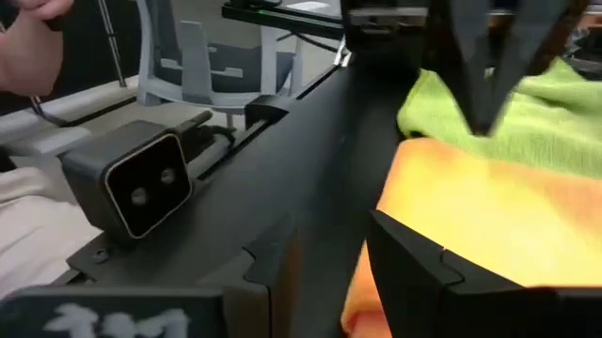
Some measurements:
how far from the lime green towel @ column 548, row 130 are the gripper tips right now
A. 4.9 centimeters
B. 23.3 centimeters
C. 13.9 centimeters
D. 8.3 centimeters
B
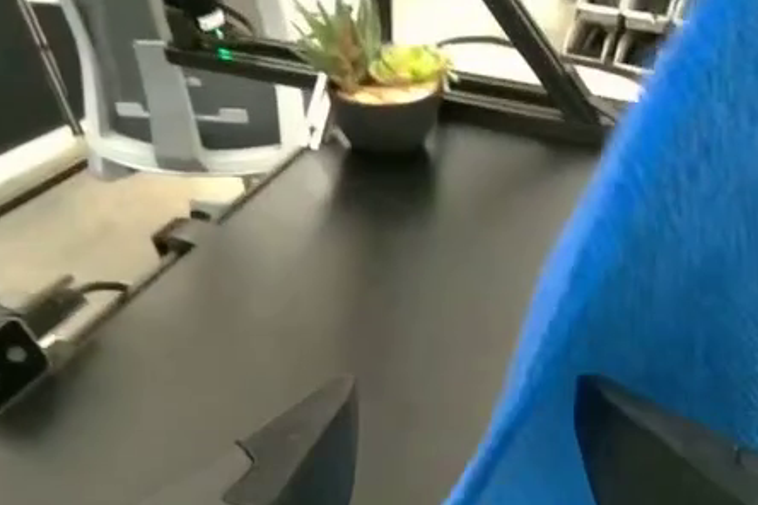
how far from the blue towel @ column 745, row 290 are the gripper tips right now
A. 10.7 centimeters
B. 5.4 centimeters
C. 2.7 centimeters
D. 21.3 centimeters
B
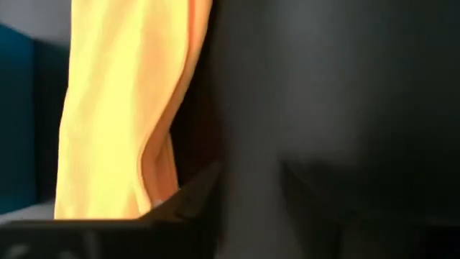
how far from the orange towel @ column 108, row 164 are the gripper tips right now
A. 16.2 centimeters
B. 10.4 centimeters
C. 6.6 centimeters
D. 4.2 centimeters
A
